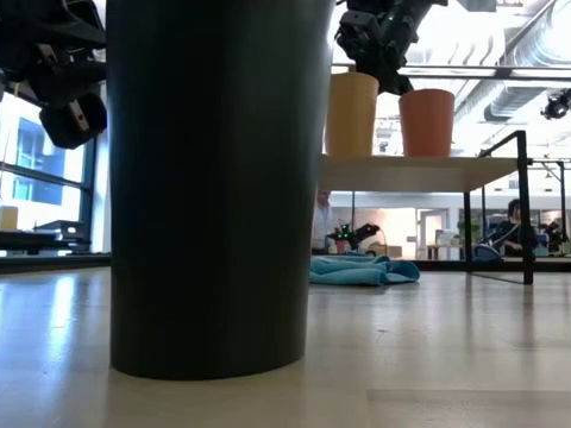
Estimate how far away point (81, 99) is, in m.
0.404
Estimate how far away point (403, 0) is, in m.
0.572
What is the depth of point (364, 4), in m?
0.622
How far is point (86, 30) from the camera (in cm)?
32.0
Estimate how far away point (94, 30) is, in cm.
32.3
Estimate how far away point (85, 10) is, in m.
0.385
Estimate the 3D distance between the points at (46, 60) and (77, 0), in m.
0.074
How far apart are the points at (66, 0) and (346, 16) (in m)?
0.320
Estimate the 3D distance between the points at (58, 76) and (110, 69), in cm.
4.5
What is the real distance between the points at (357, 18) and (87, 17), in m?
0.311
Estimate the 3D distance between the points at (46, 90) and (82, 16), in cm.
10.0
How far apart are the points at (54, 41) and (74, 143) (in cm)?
10.9
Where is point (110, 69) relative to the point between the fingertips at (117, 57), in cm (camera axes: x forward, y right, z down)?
0.5, -0.9, 0.8
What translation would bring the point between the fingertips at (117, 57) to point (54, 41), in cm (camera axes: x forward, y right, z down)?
-1.7, -4.1, -0.7
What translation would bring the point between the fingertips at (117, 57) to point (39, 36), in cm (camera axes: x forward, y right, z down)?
-1.9, -5.1, -0.9
